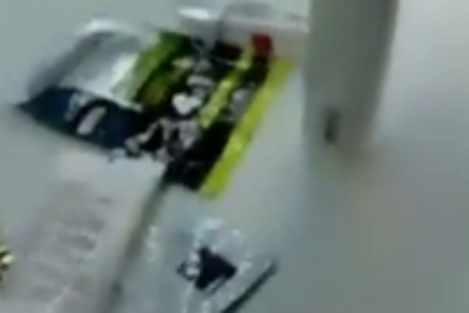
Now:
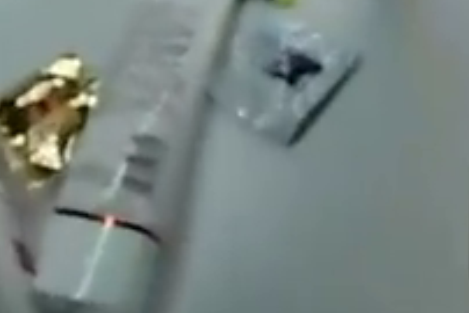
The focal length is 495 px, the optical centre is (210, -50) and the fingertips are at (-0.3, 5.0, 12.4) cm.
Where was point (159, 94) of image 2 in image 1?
[61, 286]
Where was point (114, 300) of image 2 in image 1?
out of view
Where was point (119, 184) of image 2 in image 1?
out of view
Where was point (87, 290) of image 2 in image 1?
out of view
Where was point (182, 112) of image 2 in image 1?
[83, 306]
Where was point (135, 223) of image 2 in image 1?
out of view
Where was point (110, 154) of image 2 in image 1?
out of view
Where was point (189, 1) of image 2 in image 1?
[106, 186]
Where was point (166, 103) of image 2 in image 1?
[66, 296]
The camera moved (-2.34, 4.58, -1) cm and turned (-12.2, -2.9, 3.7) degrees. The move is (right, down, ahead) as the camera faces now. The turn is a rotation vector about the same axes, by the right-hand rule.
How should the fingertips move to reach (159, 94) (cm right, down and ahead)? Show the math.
Same point in image 1: (61, 286)
Lens distortion: too large to triangulate
Depth ≈ 20.5 cm
Right of the camera ≈ -2.2 cm
Down from the camera ≈ 6.2 cm
Offset = (right, down, depth) - fingertips = (-2.2, 6.2, 20.5) - (-0.3, 5.0, 12.4) = (-1.9, 1.2, 8.1) cm
Between the fingers? no
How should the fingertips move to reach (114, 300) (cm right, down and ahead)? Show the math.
Same point in image 1: out of view, so can't triangulate
Depth ≈ 13.5 cm
Right of the camera ≈ -3.3 cm
Down from the camera ≈ 11.9 cm
Offset = (right, down, depth) - fingertips = (-3.3, 11.9, 13.5) - (-0.3, 5.0, 12.4) = (-3.0, 6.9, 1.1) cm
Between the fingers? no
